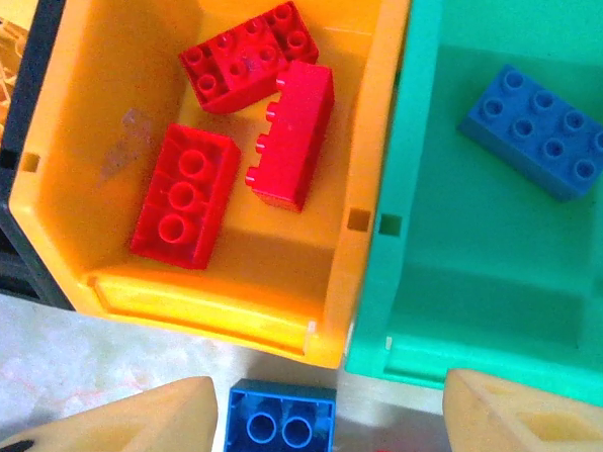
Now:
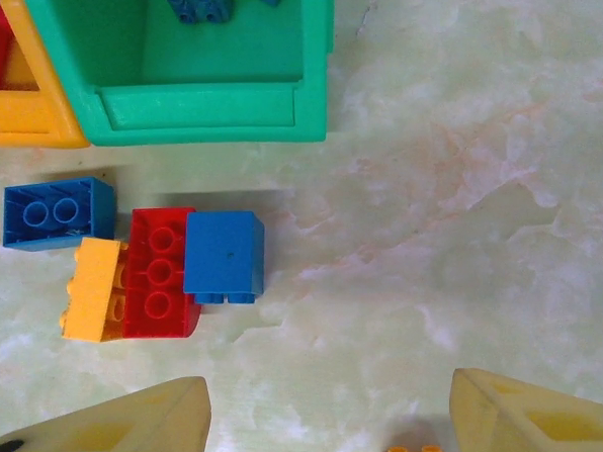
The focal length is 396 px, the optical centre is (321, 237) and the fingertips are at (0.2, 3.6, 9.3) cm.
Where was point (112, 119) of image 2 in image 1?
[388, 363]
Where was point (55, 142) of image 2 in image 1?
[302, 358]
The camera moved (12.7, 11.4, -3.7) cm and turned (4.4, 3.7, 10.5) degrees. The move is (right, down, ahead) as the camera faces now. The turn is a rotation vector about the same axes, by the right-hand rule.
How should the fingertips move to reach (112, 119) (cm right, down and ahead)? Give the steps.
Match in image 1: (388, 363)
Lens distortion: small
Corrected for the turn = (388, 363) rotated by (-4.4, -3.7, -10.5) degrees = (388, 383)
Shift in x = 388 − 112 = 276 px
Pixels from centre = 388 − 321 = 67 px
Depth = (focal length × move right − pixels from centre × move ahead) ÷ shift = (396 × 12.7 − 67 × (-3.7)) ÷ 276 = (5029.2 − (-247.9)) ÷ 276 = 5277.1 ÷ 276 = 19.1 cm
Right of the camera = (x − centre x) × depth ÷ focal length = (112 − 321) × 19.1 ÷ 396 = -10.1 cm
Down from the camera = (y − centre y) × depth ÷ focal length = (119 − 237) × 19.1 ÷ 396 = -5.7 cm
From the fingertips = (right, down, depth) − fingertips = (-10.1, -5.7, 19.1) − (0.2, 3.6, 9.3) = (-10.3, -9.3, 9.8) cm
If I closed now, would that point be between the fingertips? no
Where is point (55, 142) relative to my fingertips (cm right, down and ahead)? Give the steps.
Match in image 1: (302, 358)
Lens distortion: small
Corrected for the turn = (302, 358) rotated by (-4.4, -3.7, -10.5) degrees = (301, 396)
Shift in y = 396 − 142 = 254 px
Pixels from centre = 396 − 237 = 159 px
Depth = (focal length × move down − pixels from centre × move ahead) ÷ shift = (396 × 11.4 − 159 × (-3.7)) ÷ 254 = (4514.4 − (-588.3)) ÷ 254 = 5102.7 ÷ 254 = 20.1 cm
Right of the camera ≈ -13.7 cm
Down from the camera ≈ -4.9 cm
From the fingertips = (right, down, depth) − fingertips = (-13.7, -4.9, 20.1) − (0.2, 3.6, 9.3) = (-13.9, -8.5, 10.8) cm
If I closed now, would that point be between the fingertips? no
